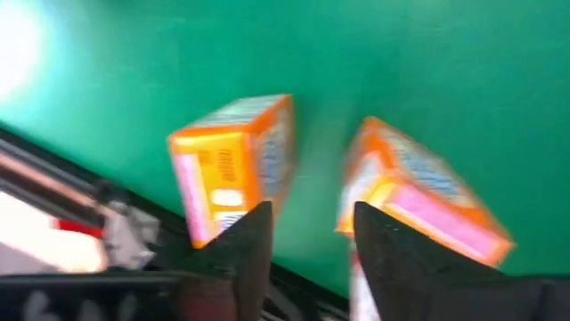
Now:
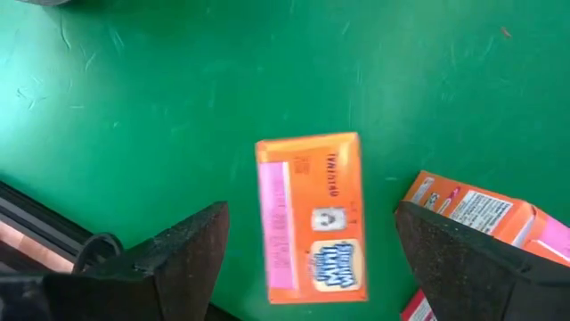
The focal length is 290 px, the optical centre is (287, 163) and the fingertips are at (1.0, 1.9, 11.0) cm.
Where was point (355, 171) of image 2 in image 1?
[245, 163]
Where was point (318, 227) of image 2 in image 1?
[219, 202]
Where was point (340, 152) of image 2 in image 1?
[232, 146]
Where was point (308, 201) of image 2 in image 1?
[211, 184]
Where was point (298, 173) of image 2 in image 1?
[203, 163]
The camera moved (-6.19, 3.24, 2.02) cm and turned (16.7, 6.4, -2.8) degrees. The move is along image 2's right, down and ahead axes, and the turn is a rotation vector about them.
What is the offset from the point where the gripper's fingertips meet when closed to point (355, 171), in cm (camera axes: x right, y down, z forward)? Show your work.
Match in image 1: (245, 163)
Lens distortion: small
Without the rotation = (245, 163) rotated by (-16.7, -6.4, 2.8) degrees = (206, 248)
Parallax in x = 206 - 355 = -149 px
Pixels from centre = 206 - 287 = -81 px
Depth = (focal length × move right - pixels from centre × move ahead) / parallax = (290 × (-6.19) - (-81) × 2.02) / (-149) = (-1795.1 - (-163.62)) / (-149) = -1631.48 / (-149) = 10.9 cm
Right of the camera = (x - centre x) × depth / focal length = (355 - 287) × 10.9 / 290 = 2.6 cm
Down from the camera = (y - centre y) × depth / focal length = (171 - 163) × 10.9 / 290 = 0.3 cm
Offset = (right, down, depth) - fingertips = (2.6, 0.3, 10.9) - (1.0, 1.9, 11.0) = (1.6, -1.6, -0.1) cm
If I closed now, would that point be between the fingertips? maybe
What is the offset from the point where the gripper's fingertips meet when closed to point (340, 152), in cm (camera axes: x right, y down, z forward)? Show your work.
Match in image 1: (232, 146)
Lens distortion: small
Without the rotation = (232, 146) rotated by (-16.7, -6.4, 2.8) degrees = (194, 229)
Parallax in x = 194 - 340 = -146 px
Pixels from centre = 194 - 287 = -93 px
Depth = (focal length × move right - pixels from centre × move ahead) / parallax = (290 × (-6.19) - (-93) × 2.02) / (-146) = (-1795.1 - (-187.86)) / (-146) = -1607.24 / (-146) = 11.0 cm
Right of the camera = (x - centre x) × depth / focal length = (340 - 287) × 11.0 / 290 = 2.0 cm
Down from the camera = (y - centre y) × depth / focal length = (152 - 163) × 11.0 / 290 = -0.4 cm
Offset = (right, down, depth) - fingertips = (2.0, -0.4, 11.0) - (1.0, 1.9, 11.0) = (1.0, -2.3, 0.0) cm
If I closed now, would that point be between the fingertips? no
